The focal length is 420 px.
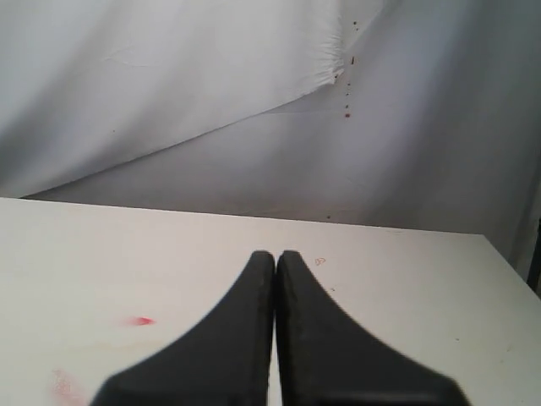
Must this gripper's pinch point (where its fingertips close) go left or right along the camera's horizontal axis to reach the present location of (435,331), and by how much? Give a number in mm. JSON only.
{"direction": "right", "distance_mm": 177}

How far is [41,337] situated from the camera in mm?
413

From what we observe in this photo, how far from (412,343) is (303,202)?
463 mm

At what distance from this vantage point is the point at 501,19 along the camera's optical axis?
0.719m

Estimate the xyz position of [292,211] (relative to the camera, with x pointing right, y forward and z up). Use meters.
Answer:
(0.048, 0.881, -0.054)

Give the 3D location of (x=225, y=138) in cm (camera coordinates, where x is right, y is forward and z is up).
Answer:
(-8.8, 82.6, 9.4)

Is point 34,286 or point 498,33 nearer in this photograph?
point 34,286

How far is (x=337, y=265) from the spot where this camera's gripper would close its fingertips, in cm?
46.0

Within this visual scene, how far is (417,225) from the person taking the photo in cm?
87.6

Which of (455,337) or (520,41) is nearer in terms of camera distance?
(455,337)

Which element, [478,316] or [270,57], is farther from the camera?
[270,57]

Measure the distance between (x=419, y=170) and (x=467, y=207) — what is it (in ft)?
0.426

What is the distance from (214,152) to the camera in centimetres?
83.9

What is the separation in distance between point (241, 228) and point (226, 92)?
0.280 m

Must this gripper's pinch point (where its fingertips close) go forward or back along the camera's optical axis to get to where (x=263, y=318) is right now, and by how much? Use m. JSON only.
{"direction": "back", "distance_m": 0.040}

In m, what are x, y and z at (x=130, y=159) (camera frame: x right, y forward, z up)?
(-0.283, 0.851, 0.053)

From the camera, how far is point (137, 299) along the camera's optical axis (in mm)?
478

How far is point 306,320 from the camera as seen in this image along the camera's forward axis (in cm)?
7.9

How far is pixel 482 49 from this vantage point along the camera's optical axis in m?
0.739

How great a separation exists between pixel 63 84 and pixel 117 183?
220mm

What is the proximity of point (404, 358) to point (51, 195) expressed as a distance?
965mm

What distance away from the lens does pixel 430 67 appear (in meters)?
0.756

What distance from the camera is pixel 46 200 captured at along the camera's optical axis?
901 millimetres

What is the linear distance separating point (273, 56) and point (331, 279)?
423 millimetres

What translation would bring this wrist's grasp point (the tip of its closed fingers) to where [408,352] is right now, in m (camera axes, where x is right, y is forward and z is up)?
(0.138, 0.300, -0.133)
